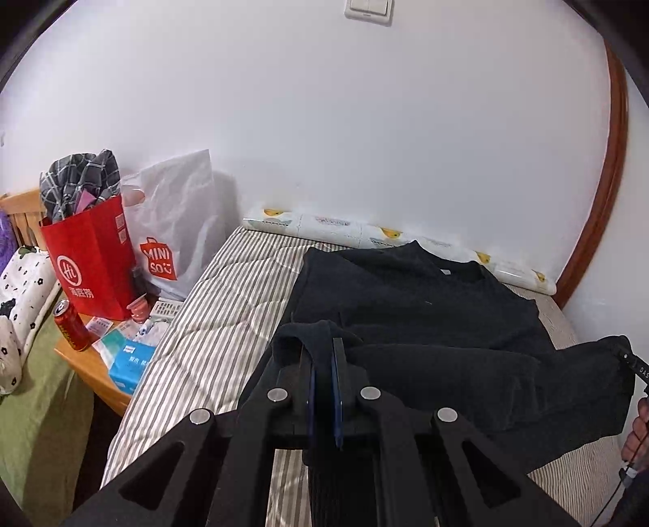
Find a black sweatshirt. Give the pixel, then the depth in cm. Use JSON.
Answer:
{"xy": [413, 308], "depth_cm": 34.2}

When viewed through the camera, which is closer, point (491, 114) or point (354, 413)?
point (354, 413)

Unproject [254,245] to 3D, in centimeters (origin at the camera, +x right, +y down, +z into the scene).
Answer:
(-12.1, -6.5, 44.9)

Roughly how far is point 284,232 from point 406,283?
250 mm

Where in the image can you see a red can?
(71,324)

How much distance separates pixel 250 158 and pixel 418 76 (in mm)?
362

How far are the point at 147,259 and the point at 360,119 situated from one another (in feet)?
1.669

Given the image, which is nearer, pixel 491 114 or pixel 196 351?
pixel 196 351

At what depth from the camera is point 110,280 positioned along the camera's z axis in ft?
1.261

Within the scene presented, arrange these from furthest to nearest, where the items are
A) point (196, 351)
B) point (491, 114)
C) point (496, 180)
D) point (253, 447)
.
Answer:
1. point (496, 180)
2. point (491, 114)
3. point (196, 351)
4. point (253, 447)

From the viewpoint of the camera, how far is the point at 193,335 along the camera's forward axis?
0.909 feet

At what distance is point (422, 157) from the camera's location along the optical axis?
1.329 feet

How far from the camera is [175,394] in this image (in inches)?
8.35

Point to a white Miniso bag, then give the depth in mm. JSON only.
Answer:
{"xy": [174, 235], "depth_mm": 417}

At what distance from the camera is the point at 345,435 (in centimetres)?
6.2

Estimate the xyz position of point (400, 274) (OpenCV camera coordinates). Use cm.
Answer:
(13.9, -1.1, 41.6)

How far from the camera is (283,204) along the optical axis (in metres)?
0.497

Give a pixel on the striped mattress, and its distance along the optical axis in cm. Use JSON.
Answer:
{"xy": [227, 308], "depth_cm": 32.3}

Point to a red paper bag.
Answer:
(93, 259)

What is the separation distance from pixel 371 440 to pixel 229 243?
441 mm

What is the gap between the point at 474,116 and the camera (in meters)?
0.333

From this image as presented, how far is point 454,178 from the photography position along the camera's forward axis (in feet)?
1.373

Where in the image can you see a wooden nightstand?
(89, 369)
